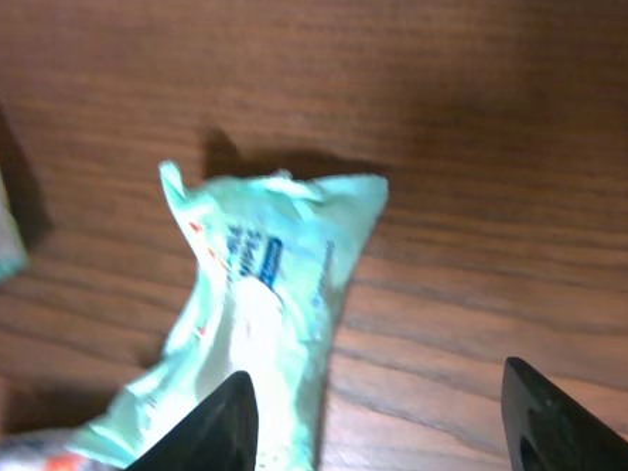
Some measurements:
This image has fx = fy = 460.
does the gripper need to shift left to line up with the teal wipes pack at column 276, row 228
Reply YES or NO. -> YES
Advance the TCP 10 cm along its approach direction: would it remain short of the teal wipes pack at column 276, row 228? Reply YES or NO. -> NO
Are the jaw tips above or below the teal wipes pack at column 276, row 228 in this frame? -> below
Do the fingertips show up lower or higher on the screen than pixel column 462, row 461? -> higher
